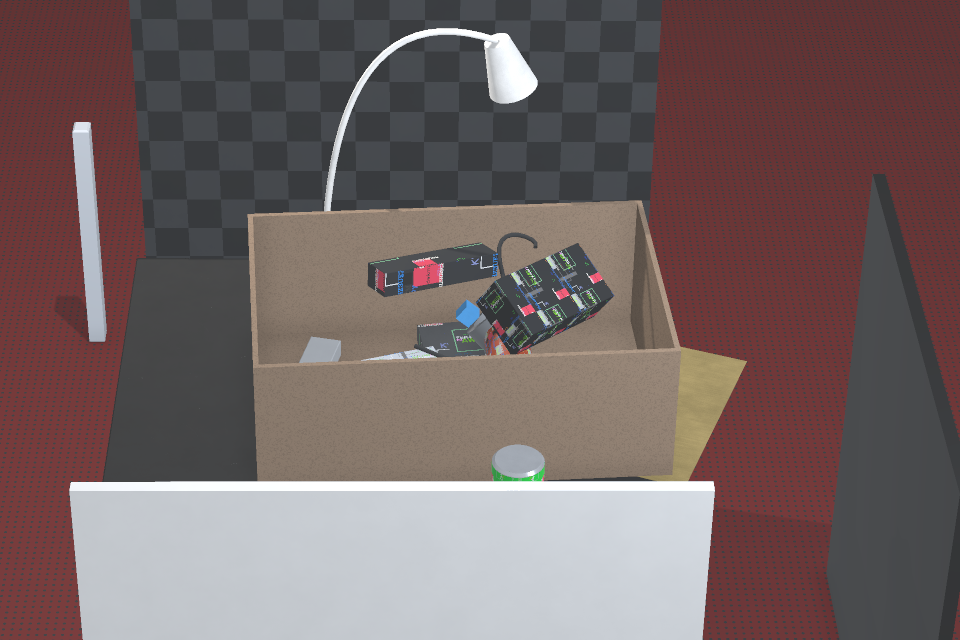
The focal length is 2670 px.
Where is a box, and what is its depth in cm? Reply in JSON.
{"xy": [544, 299], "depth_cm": 386.1}
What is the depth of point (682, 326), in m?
5.381
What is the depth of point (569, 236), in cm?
409.8
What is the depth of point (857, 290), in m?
5.499
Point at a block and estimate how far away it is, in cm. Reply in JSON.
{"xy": [467, 313], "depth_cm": 406.1}
